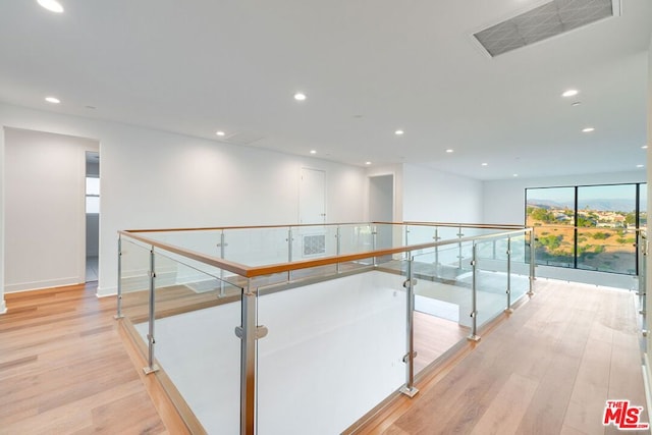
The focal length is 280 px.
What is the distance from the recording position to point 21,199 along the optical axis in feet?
14.2

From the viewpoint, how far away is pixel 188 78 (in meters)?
2.87

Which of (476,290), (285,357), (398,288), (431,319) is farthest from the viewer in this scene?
(431,319)

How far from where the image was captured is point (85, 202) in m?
4.86

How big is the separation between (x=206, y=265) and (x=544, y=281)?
5.86 m

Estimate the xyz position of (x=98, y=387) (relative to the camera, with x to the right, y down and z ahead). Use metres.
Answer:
(-1.66, 1.24, 2.08)

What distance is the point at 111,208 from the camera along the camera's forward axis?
430cm

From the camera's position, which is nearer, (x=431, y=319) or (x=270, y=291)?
(x=270, y=291)

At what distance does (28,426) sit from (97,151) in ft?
15.2

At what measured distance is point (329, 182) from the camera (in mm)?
7359

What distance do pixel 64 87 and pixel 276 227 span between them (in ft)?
10.3

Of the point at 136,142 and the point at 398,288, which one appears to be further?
the point at 136,142

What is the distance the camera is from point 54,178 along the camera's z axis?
4.57m

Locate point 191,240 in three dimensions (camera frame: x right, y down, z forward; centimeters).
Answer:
(-200, 35, 421)

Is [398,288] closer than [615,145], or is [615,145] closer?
[398,288]

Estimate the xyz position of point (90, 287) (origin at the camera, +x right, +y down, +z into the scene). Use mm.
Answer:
(-3814, 1137, 4598)

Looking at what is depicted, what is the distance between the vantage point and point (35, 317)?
331cm

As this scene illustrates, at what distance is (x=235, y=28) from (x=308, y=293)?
2.11 m

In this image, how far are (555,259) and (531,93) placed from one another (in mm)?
7748

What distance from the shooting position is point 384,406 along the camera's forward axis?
1.87 metres

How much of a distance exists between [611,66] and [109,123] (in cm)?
606

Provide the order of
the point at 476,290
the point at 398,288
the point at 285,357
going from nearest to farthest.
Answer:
the point at 285,357 → the point at 398,288 → the point at 476,290

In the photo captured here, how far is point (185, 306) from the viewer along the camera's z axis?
7.65ft
